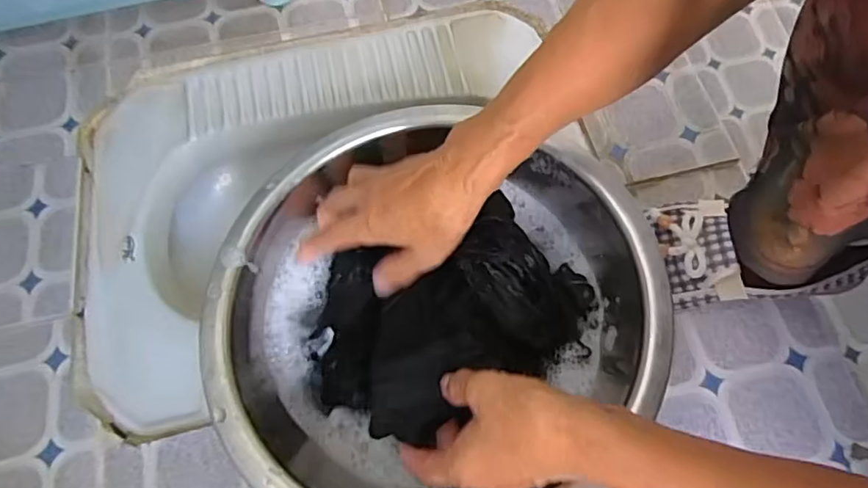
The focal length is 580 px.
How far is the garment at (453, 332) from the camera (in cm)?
45.0
